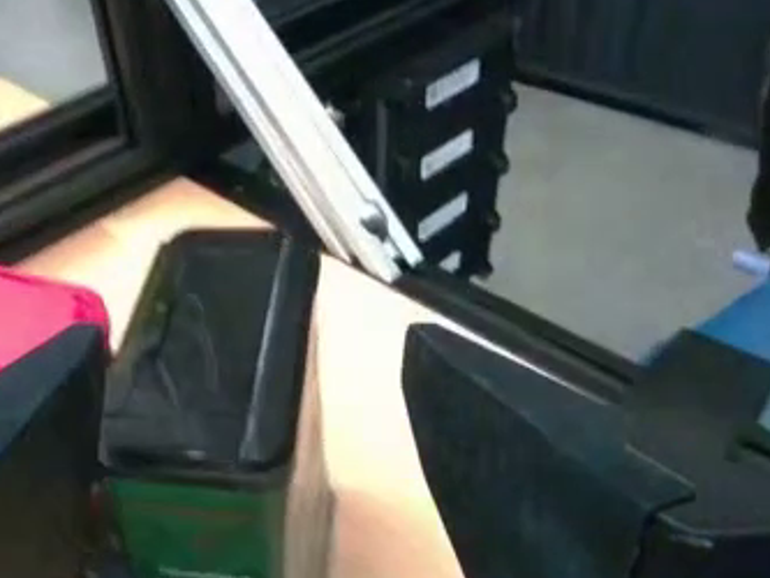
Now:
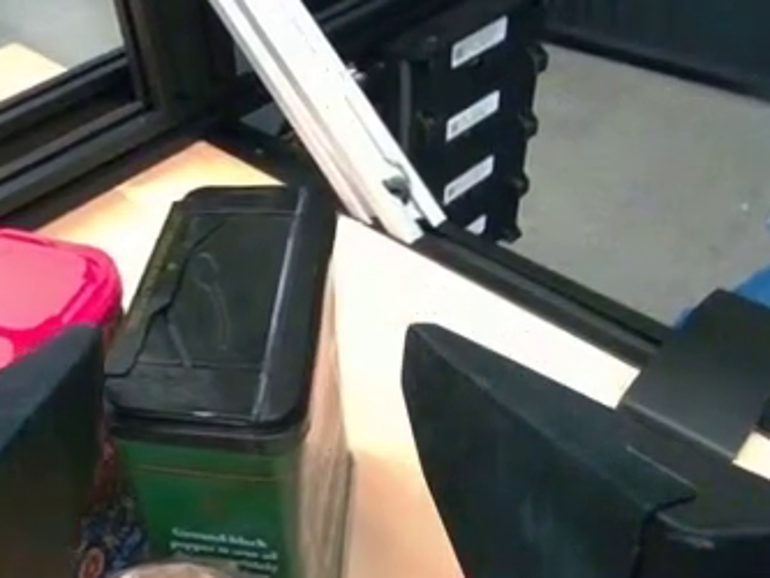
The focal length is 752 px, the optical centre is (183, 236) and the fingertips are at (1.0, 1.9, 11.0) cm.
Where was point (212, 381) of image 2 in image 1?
[201, 422]
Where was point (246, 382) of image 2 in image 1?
[233, 424]
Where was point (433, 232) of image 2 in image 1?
[411, 271]
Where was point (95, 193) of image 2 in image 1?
[80, 228]
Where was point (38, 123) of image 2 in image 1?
[21, 157]
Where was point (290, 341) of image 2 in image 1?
[276, 381]
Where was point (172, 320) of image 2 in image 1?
[161, 361]
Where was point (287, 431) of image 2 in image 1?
[274, 471]
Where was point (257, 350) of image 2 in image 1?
[244, 391]
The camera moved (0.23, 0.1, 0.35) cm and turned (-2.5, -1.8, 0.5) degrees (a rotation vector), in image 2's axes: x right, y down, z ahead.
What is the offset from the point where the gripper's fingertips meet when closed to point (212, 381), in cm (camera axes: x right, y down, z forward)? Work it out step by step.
Same point in image 1: (201, 422)
Lens distortion: small
With the camera's turn undone = (201, 422) rotated by (2.5, 1.8, -0.5) degrees = (226, 387)
Parallax in x = 226 - 212 = 14 px
Pixels from centre = 226 - 183 = 43 px
Depth = (focal length · move right - pixels from centre · move ahead) / parallax = (752 · 0.23 - 43 · 0.35) / 14 = (172.96 - 15.05) / 14 = 157.91 / 14 = 11.3 cm
Right of the camera = (x - centre x) · depth / focal length = (212 - 183) · 11.3 / 752 = 0.4 cm
Down from the camera = (y - centre y) · depth / focal length = (381 - 236) · 11.3 / 752 = 2.2 cm
From the fingertips = (right, down, depth) - fingertips = (0.4, 2.2, 11.3) - (1.0, 1.9, 11.0) = (-0.6, 0.3, 0.3) cm
Between the fingers? yes
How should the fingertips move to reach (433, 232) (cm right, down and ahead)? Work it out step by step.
Same point in image 1: (411, 271)
Lens distortion: small
With the camera's turn undone = (411, 271) rotated by (2.5, 1.8, -0.5) degrees = (437, 236)
Parallax in x = 437 - 433 = 4 px, too small to triangulate
Estimated depth ≈ 25.7 cm
Right of the camera = (x - centre x) · depth / focal length = (433 - 183) · 25.7 / 752 = 8.5 cm
Down from the camera = (y - centre y) · depth / focal length = (232 - 236) · 25.7 / 752 = -0.1 cm
From the fingertips = (right, down, depth) - fingertips = (8.5, -0.1, 25.7) - (1.0, 1.9, 11.0) = (7.5, -2.0, 14.7) cm
Between the fingers? no
